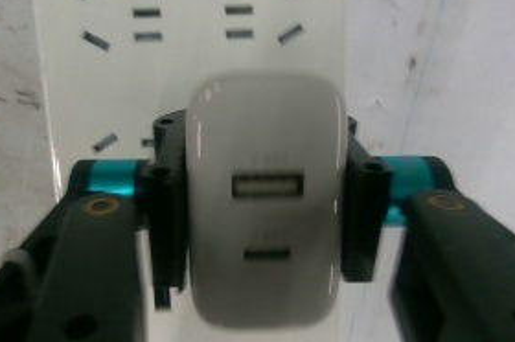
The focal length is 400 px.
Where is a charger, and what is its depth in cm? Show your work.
Position in the image: (265, 116)
Edges: (190, 200), (341, 200)
Span in pixels = 341 − 190 = 151 px
Real span ≈ 2.5 cm
Distance from the camera = focal length × real span ÷ span in pixels = 400 × 2.5 ÷ 151 = 6.6 cm
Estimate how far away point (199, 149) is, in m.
0.07
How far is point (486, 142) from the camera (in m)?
0.15
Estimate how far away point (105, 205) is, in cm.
6.8
